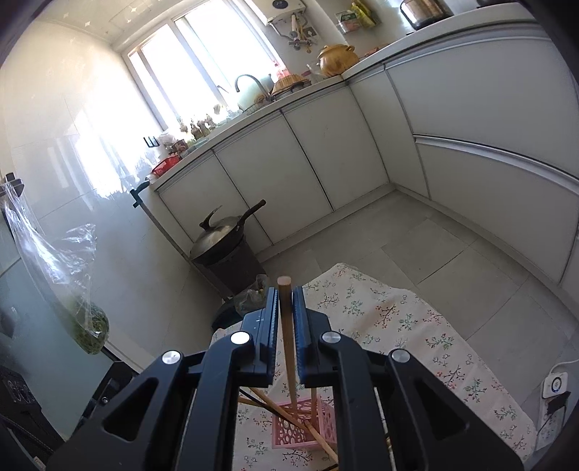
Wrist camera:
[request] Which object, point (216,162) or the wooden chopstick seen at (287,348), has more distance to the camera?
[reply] point (216,162)
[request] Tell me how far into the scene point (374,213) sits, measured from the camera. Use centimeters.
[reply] 119.2
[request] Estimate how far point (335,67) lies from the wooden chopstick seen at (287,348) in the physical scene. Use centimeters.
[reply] 121.5
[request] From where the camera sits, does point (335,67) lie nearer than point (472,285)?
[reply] No
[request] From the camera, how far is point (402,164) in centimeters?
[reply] 95.7
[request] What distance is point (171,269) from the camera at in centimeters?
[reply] 92.9
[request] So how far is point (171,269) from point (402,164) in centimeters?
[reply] 122.1
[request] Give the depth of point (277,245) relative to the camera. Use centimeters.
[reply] 131.5
